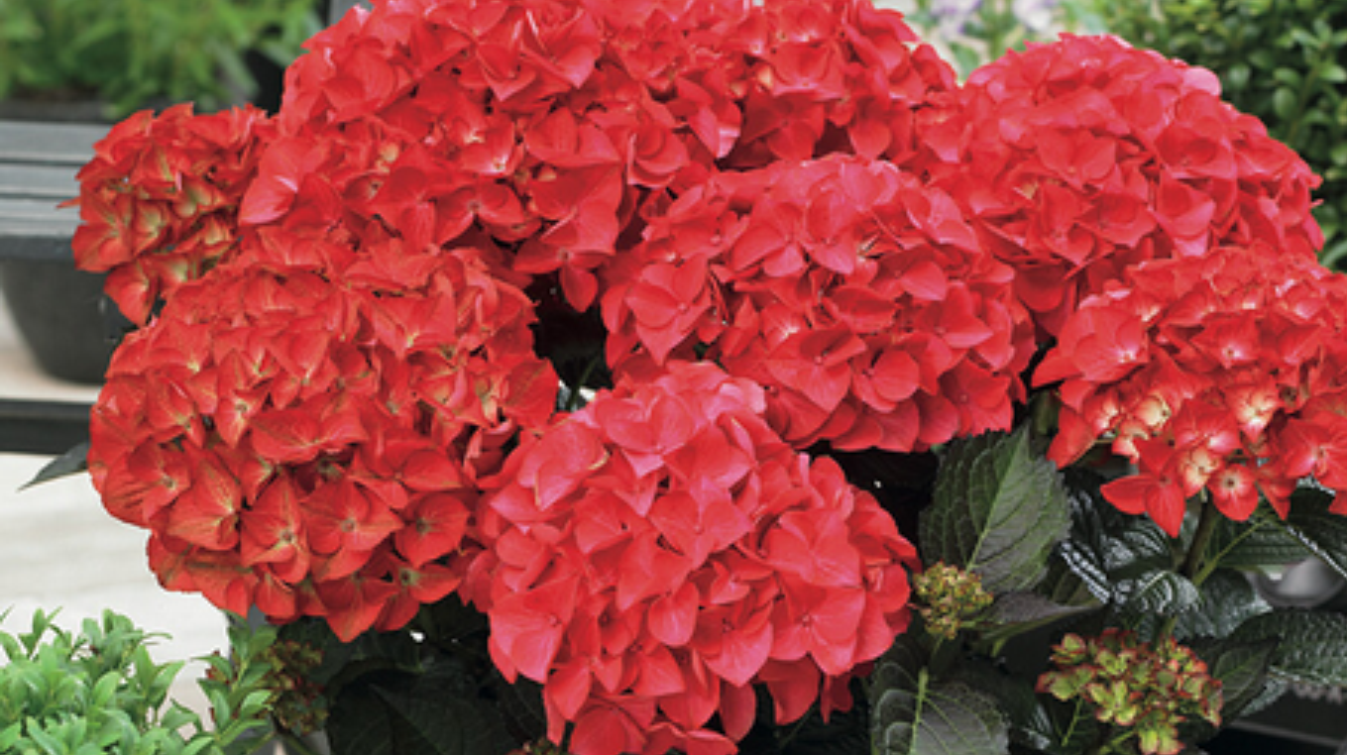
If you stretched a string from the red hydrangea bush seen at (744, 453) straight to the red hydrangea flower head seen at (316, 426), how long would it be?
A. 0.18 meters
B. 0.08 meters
A

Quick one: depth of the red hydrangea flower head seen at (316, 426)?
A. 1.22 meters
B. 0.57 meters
A

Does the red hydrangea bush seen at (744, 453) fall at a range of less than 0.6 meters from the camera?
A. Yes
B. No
B

